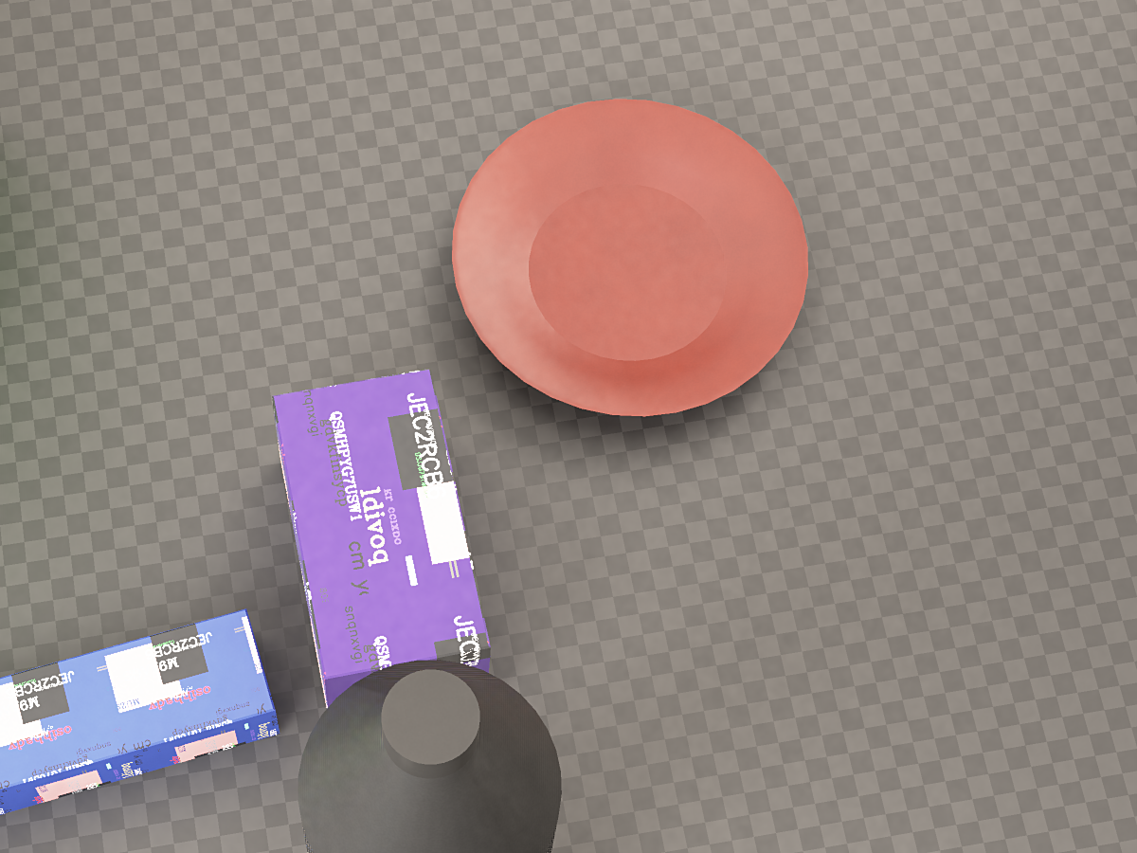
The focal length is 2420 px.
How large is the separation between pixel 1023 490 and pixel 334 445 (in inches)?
12.68

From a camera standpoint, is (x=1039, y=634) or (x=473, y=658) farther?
(x=1039, y=634)

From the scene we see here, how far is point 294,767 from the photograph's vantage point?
41.19 inches

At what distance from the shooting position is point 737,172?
3.799ft

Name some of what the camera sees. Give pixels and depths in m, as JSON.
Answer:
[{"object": "box", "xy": [378, 528], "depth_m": 1.016}]

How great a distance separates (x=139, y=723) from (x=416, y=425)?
171mm

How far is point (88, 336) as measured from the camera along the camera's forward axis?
112.3cm

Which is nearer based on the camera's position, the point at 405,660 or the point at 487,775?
the point at 487,775

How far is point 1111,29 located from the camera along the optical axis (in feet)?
4.010

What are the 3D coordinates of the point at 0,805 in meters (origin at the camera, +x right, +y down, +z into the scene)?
(-0.239, 0.159, 1.018)

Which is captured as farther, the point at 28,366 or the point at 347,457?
the point at 28,366

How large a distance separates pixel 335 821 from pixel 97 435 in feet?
1.213

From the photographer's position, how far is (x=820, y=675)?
1076mm

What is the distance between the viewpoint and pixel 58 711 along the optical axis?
3.324 feet

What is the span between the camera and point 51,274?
44.68 inches

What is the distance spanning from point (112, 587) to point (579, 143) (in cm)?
30.6

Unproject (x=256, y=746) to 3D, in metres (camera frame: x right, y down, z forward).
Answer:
(-0.135, 0.138, 1.049)

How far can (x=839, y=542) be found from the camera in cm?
110.2
